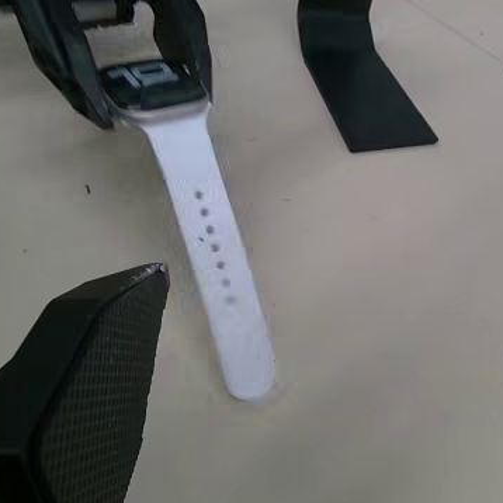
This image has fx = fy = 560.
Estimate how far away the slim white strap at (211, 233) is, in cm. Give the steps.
Actual span ≈ 10.1 cm
Opposite edges: (173, 120), (265, 393)
Apparent span = √((265 - 173)² + (393 - 120)²) = 288 px
Depth = focal length × actual span / apparent span = 560 × 10.1 / 288 = 19.6 cm
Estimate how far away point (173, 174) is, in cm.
19.1
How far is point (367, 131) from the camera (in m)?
0.31
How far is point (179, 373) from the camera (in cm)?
20.2
